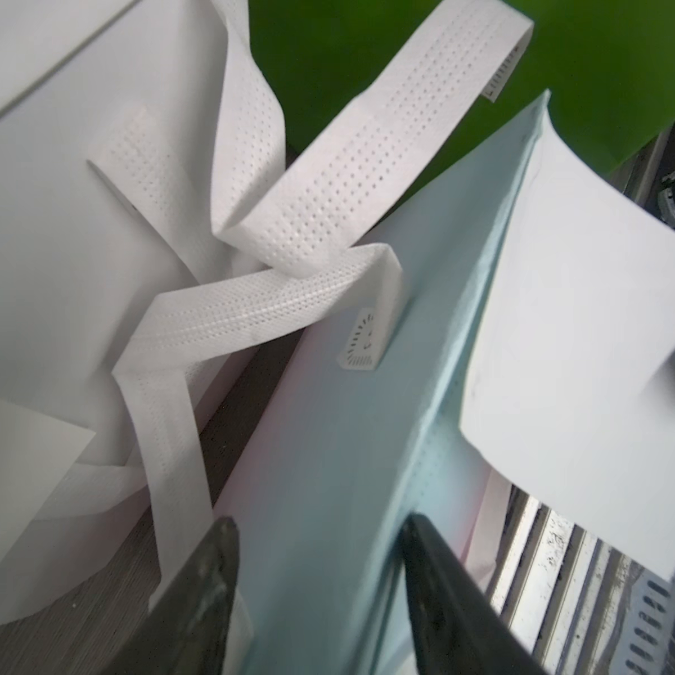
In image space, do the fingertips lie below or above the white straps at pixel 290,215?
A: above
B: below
B
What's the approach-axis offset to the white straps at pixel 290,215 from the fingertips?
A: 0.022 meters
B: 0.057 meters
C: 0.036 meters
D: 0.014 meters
C
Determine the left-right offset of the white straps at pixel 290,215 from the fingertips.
Left 0.006 meters
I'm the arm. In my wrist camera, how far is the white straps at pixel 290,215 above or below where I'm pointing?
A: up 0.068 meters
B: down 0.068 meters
A
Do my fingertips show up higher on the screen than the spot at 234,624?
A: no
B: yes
B
